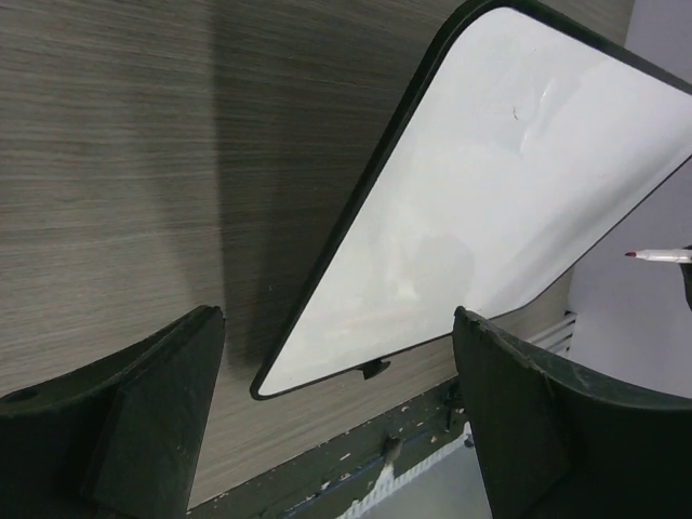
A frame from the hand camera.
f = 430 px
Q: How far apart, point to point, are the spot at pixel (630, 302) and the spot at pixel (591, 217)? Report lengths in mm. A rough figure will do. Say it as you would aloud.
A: Four hundred thirty-eight millimetres.
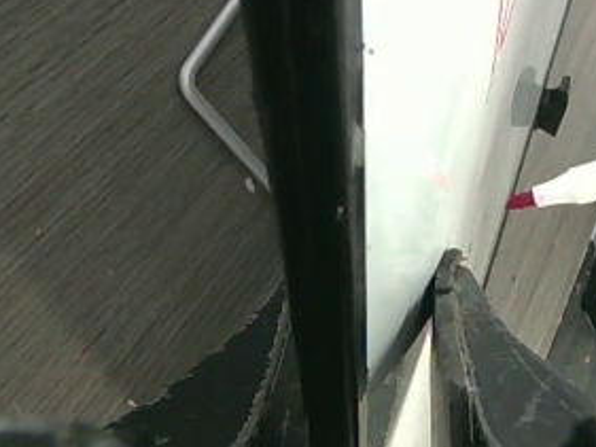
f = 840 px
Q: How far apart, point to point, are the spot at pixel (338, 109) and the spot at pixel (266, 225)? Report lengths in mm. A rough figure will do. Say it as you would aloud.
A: Two hundred twenty-one millimetres.
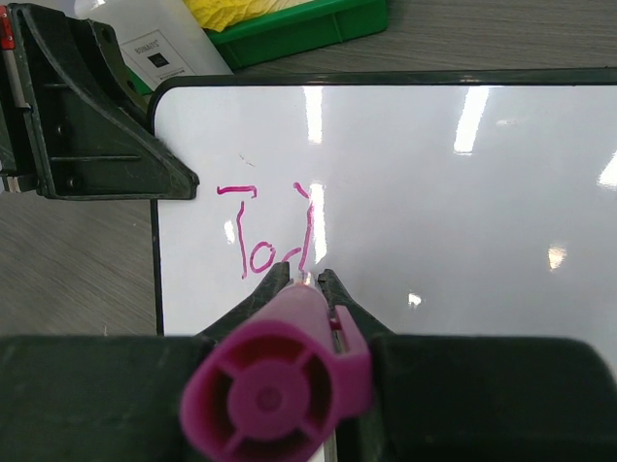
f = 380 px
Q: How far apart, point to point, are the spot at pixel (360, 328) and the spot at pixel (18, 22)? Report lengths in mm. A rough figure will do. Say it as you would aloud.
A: Two hundred twenty-five millimetres.
